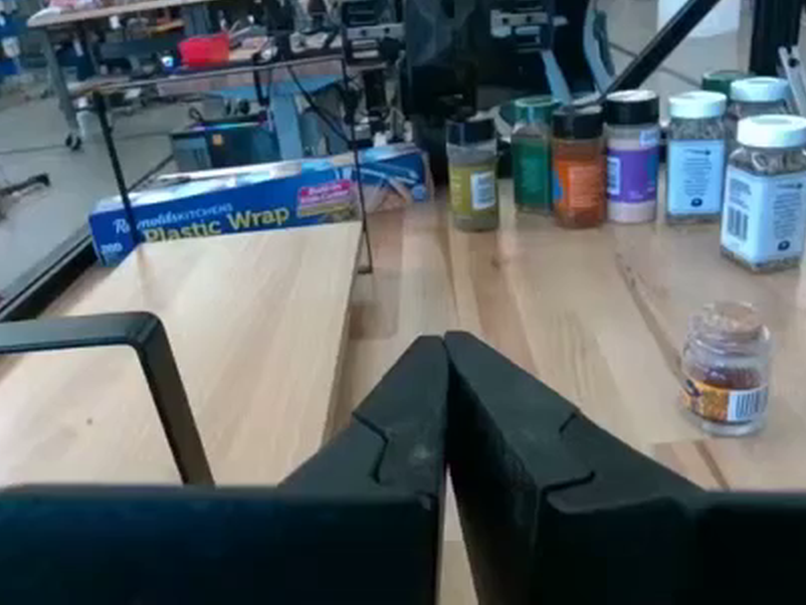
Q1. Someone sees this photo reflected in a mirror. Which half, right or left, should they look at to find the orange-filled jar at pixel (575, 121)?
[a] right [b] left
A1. b

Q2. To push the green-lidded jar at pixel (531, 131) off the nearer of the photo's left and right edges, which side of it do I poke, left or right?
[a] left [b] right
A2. a

